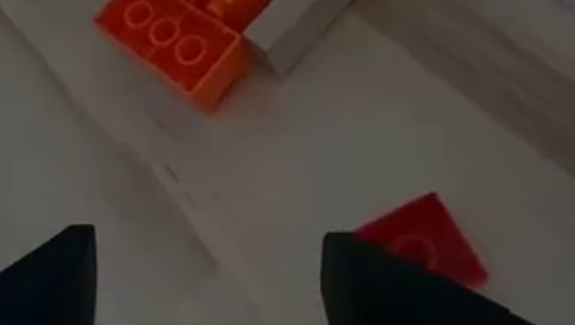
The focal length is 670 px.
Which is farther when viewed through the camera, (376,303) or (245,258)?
(245,258)

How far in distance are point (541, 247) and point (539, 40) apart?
77mm

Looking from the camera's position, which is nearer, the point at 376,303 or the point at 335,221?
the point at 376,303

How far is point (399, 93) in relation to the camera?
270 mm

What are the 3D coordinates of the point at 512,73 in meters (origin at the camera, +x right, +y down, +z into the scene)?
(0.081, -0.033, 0.265)

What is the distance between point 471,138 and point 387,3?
0.066m

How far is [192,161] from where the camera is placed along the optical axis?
0.279 metres

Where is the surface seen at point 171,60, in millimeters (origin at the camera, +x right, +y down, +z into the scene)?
(-49, -43, 275)

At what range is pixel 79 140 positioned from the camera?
0.292m

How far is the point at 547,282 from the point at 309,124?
9.9cm

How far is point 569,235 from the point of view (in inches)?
9.61

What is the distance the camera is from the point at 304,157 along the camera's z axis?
270 mm

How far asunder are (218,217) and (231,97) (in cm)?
5.2

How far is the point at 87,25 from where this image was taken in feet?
1.022

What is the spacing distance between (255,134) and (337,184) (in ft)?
0.129

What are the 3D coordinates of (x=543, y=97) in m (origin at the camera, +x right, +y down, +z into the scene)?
(0.089, -0.024, 0.260)

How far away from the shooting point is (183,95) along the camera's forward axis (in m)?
0.270

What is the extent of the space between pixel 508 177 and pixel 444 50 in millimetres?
55

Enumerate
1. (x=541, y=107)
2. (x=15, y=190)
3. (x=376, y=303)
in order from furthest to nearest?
1. (x=15, y=190)
2. (x=541, y=107)
3. (x=376, y=303)

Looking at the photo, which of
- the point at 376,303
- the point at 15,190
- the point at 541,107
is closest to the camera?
the point at 376,303

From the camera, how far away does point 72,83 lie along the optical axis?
0.993ft

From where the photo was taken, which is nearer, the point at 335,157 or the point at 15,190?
the point at 335,157

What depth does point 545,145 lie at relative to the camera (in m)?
0.255
